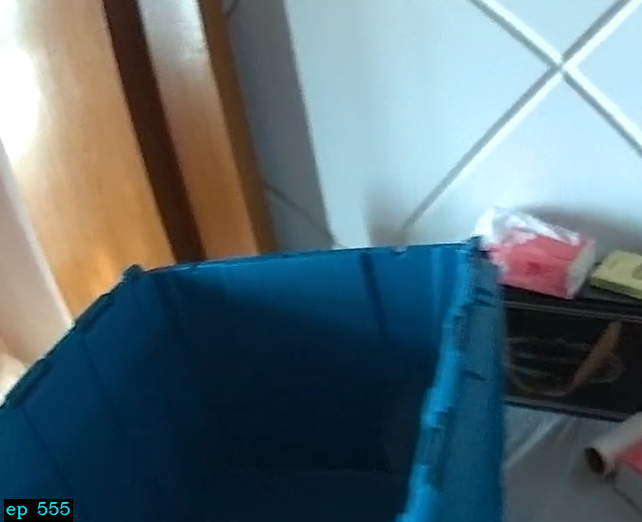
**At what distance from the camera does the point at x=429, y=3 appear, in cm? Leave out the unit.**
69.1

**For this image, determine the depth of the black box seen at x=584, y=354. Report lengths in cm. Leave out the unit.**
63.0

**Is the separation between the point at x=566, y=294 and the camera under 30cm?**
no

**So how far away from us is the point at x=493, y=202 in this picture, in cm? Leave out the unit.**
77.8

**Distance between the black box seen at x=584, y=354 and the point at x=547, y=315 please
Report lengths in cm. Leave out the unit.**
7.0

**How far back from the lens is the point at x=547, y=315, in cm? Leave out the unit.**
64.0

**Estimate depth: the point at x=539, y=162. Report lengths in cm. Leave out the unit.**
72.1

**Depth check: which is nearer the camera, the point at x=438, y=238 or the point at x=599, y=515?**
point at x=599, y=515

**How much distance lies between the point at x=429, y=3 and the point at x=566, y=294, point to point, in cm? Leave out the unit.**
42.2

